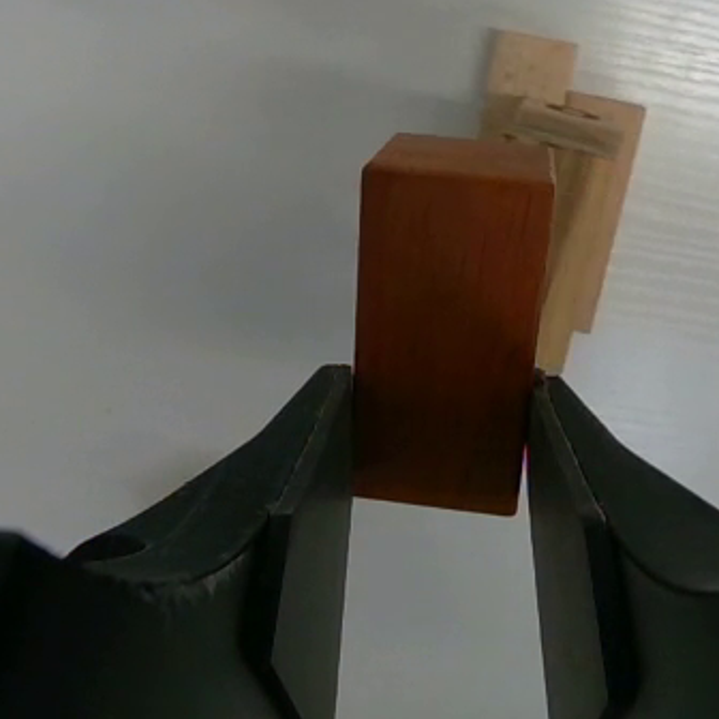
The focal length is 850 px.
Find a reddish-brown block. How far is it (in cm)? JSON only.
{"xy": [459, 212], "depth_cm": 12.9}
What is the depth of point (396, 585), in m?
0.324
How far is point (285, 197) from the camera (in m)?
0.290
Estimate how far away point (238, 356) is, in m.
0.308
